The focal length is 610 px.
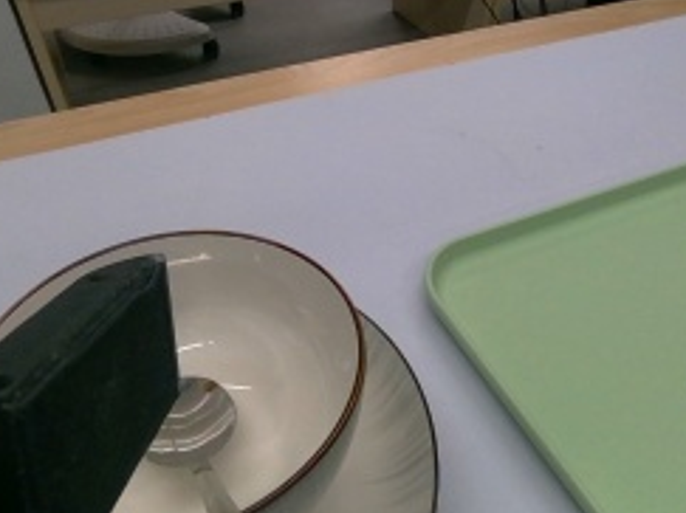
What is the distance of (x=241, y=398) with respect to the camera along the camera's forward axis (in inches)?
8.97

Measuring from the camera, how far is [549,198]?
0.35m

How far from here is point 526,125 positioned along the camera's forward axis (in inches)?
16.38

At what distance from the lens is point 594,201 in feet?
1.10

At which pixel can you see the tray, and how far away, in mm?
(681, 257), 310 mm

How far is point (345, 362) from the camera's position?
0.19m

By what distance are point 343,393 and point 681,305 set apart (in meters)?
0.19

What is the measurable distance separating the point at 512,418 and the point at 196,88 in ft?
1.24

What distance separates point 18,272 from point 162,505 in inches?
6.70

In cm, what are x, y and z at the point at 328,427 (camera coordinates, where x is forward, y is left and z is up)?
(20.1, 0.4, -5.6)

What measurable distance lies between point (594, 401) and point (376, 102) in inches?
10.65

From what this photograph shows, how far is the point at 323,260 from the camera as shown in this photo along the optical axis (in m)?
0.32

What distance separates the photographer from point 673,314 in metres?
0.28

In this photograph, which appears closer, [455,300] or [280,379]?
[280,379]

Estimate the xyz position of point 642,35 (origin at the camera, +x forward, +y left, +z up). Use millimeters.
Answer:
(528, -268, 198)

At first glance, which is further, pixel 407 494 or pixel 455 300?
pixel 455 300

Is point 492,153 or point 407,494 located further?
point 492,153

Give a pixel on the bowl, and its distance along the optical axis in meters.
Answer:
(258, 342), 0.226 meters

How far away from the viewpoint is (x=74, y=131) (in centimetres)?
45.6
